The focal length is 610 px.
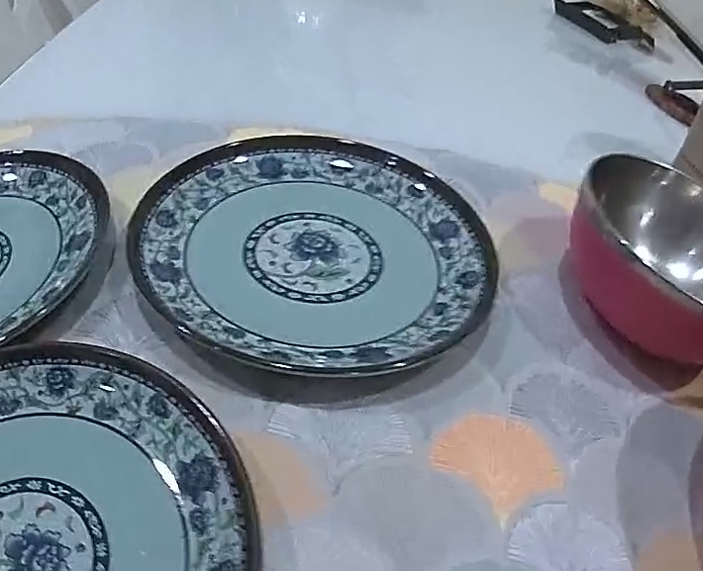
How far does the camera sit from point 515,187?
35.7 centimetres

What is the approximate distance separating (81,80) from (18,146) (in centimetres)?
12.0

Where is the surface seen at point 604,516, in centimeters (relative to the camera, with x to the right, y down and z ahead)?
(10.1, 8.1, 21.2)

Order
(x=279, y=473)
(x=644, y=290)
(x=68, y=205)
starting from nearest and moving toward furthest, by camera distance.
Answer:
1. (x=279, y=473)
2. (x=644, y=290)
3. (x=68, y=205)

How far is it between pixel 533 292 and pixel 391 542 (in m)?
0.152

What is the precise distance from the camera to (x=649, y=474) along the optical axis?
0.229 metres

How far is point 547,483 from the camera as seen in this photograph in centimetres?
21.9

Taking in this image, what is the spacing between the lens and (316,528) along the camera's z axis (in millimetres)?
193

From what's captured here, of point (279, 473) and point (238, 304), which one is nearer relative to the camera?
point (279, 473)

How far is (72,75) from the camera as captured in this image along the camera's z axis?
1.480 ft

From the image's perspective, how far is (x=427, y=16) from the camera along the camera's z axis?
62.1cm

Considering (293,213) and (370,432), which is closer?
(370,432)

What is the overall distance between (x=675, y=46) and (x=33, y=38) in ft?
2.787

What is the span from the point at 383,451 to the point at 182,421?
2.93 inches

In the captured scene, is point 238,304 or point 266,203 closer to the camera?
point 238,304

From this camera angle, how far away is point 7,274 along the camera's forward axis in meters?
0.264

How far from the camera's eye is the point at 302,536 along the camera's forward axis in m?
0.190

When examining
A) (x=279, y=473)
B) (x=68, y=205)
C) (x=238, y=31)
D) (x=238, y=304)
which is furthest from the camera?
(x=238, y=31)

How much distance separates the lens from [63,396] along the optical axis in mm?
217

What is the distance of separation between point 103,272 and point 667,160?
17.68 inches

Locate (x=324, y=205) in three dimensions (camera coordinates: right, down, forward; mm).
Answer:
(-13, -42, 319)

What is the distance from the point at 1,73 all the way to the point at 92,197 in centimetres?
41.5

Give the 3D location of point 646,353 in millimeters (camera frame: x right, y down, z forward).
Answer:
(146, 23, 279)
